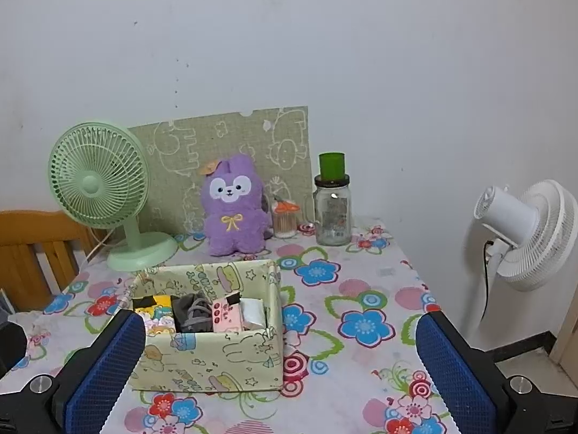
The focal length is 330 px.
direction to move the fabric storage box at column 212, row 362 to reach the white fan, left or right: right
Pushing the fabric storage box at column 212, row 362 to the purple plush moves it, in depth from the camera, farther
For the purple plush versus the fabric storage box at column 212, row 362 in the camera frame, the vertical direction is up.
If the white fan were picked up and set down at the purple plush, it would have traveled across the image to the left.
The white fan is the target; the vertical direction the fabric storage box at column 212, row 362 needs to travel in the image is up.
Pushing the fabric storage box at column 212, row 362 to the white fan moves it, in depth from the camera, farther
